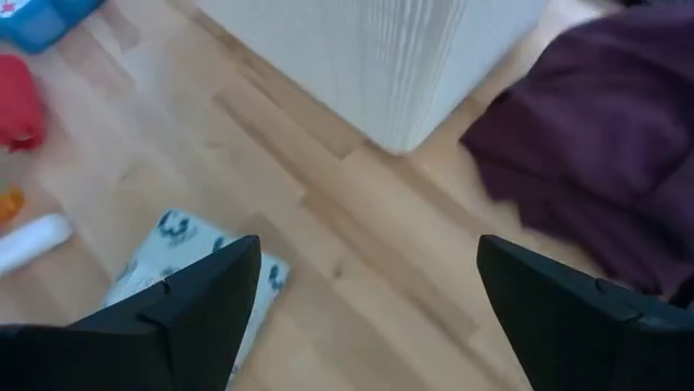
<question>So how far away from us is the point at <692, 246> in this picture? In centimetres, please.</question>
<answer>25.4 cm</answer>
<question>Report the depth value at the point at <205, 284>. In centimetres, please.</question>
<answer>7.2 cm</answer>
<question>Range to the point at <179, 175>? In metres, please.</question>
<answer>0.349 m</answer>
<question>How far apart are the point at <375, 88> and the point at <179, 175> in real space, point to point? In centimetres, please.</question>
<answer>21.4 cm</answer>
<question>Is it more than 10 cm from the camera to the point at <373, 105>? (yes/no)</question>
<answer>yes</answer>
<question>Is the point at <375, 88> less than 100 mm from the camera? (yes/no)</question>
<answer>no</answer>
